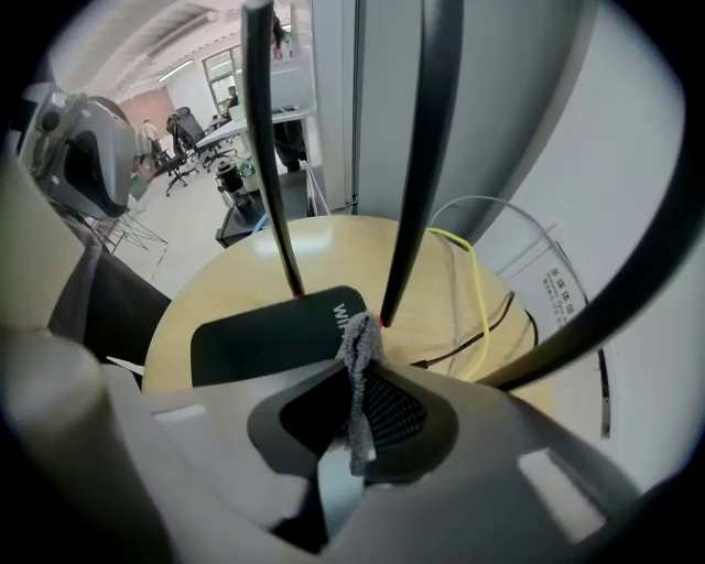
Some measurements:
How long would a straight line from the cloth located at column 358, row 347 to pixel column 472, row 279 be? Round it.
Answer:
About 0.20 m
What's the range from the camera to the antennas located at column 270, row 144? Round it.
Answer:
About 0.05 m
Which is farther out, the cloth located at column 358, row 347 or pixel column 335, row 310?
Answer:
Pixel column 335, row 310
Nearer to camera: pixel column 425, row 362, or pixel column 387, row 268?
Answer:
Pixel column 425, row 362
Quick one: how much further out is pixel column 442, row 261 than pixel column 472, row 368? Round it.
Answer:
About 0.07 m
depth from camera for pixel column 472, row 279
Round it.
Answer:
About 0.20 m
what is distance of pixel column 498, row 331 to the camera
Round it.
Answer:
About 0.17 m
